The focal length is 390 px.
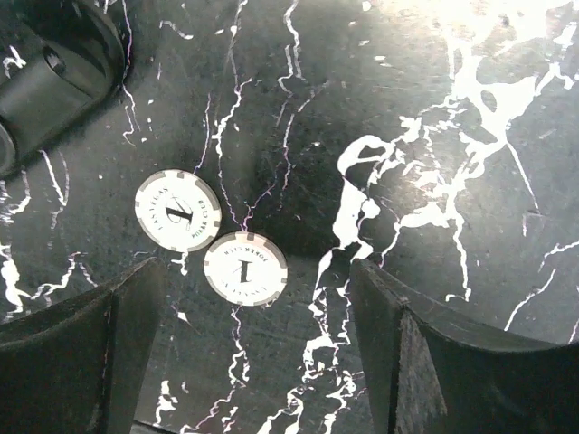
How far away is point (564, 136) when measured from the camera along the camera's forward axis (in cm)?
14.8

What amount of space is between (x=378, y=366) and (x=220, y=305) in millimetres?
108

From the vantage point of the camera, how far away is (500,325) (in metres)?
0.19

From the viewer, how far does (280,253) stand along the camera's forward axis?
180 mm

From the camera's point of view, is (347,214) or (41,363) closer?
(41,363)

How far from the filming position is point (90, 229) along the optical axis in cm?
18.8

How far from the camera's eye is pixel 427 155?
0.512 ft

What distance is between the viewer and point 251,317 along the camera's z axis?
200 millimetres

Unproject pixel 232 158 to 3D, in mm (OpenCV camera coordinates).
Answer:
(-24, -25, 165)

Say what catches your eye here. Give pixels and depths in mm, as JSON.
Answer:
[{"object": "case handle", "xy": [1, 131], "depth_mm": 142}]

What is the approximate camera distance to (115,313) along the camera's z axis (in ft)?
0.33

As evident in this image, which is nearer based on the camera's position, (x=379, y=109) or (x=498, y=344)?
(x=498, y=344)

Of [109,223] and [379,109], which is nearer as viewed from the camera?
[379,109]

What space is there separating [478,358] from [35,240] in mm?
210

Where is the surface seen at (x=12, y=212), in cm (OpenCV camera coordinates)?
(-13.8, -0.3, 18.9)

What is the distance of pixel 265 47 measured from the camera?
0.15m

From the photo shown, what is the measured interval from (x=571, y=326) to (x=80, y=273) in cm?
24.0

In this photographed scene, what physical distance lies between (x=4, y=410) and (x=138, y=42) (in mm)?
133
